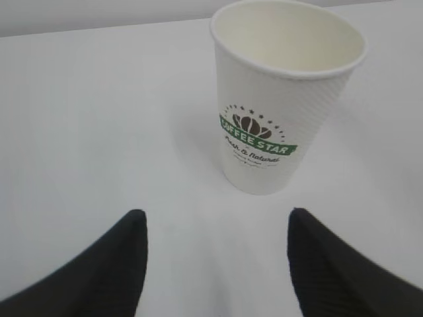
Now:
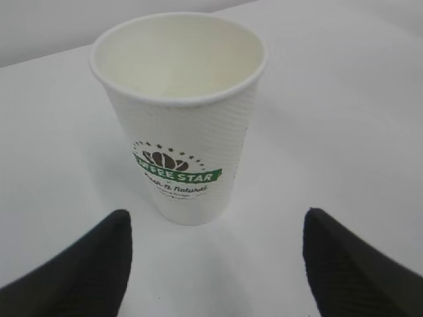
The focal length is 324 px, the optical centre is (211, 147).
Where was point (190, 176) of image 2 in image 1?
[269, 145]
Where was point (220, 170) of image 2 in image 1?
[295, 146]
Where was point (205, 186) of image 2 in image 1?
[277, 158]
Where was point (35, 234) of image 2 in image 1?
[120, 169]
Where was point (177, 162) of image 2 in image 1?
[262, 129]
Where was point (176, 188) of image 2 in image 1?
[251, 154]
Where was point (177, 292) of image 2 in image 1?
[233, 244]
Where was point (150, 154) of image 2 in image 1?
[240, 118]
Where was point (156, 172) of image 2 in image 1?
[238, 136]
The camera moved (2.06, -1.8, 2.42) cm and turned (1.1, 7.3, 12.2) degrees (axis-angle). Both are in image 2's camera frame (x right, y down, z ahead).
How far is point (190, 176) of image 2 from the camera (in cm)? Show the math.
In image 1: (269, 145)
Lens distortion: small
Corrected for the turn = (269, 145) rotated by (-1.1, -7.3, -12.2) degrees = (226, 143)
Shift in x = 226 - 190 = 36 px
Pixels from centre = 226 - 211 = 15 px
Depth = (focal length × move right - pixels from centre × move ahead) / shift = (324 × 2.06 - 15 × 2.42) / 36 = (667.44 - 36.3) / 36 = 631.14 / 36 = 17.5 cm
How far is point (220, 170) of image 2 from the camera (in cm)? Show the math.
In image 1: (295, 146)
Lens distortion: small
Corrected for the turn = (295, 146) rotated by (-1.1, -7.3, -12.2) degrees = (251, 139)
Shift in x = 251 - 220 = 31 px
Pixels from centre = 251 - 211 = 40 px
Depth = (focal length × move right - pixels from centre × move ahead) / shift = (324 × 2.06 - 40 × 2.42) / 31 = (667.44 - 96.8) / 31 = 570.64 / 31 = 18.4 cm
